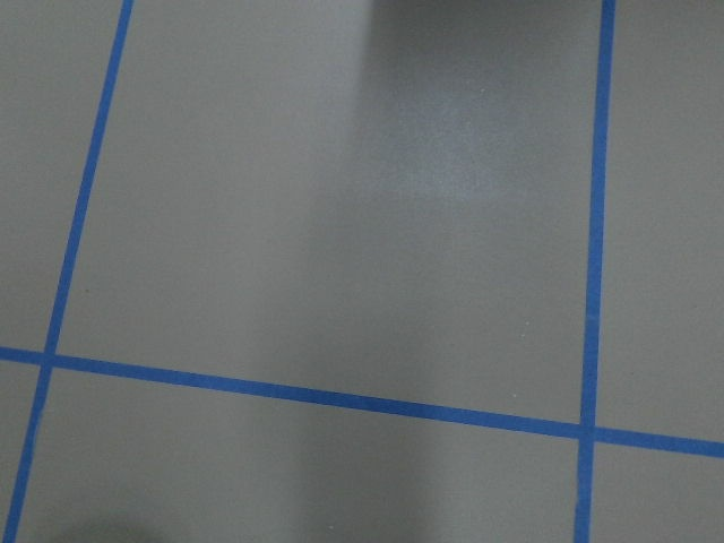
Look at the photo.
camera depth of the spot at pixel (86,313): 409 millimeters.
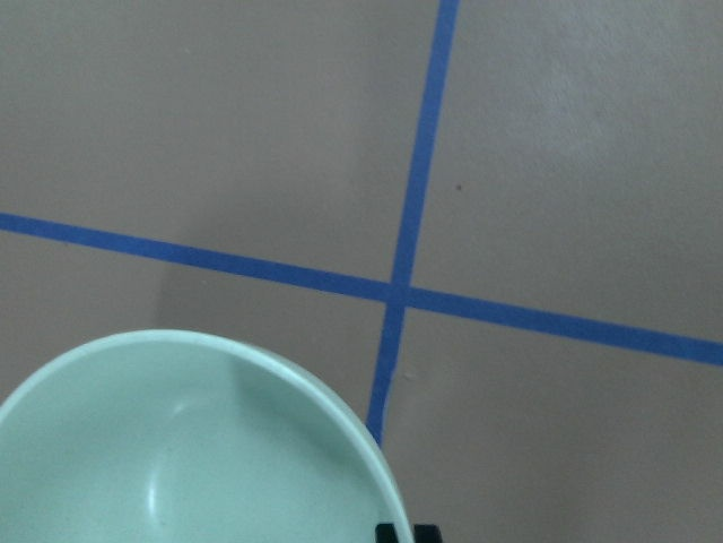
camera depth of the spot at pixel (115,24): 305 millimeters.
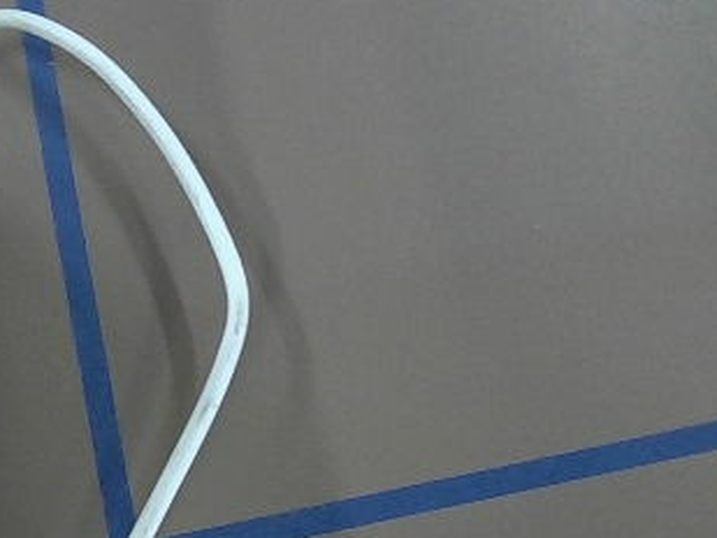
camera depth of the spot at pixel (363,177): 412 millimeters.
